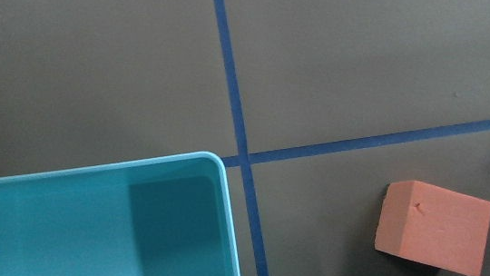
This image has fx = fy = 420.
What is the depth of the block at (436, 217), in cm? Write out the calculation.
Physical size ≈ 5.9 cm
Endpoints: (424, 263), (445, 189)
Size in pixels = √((445 − 424)² + (263 − 189)²) = 77 px
Distance = focal length × physical size / size in pixels = 420 × 5.9 / 77 = 32.2 cm
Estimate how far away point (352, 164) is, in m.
0.386
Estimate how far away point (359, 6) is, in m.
0.399
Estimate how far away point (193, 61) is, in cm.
39.0
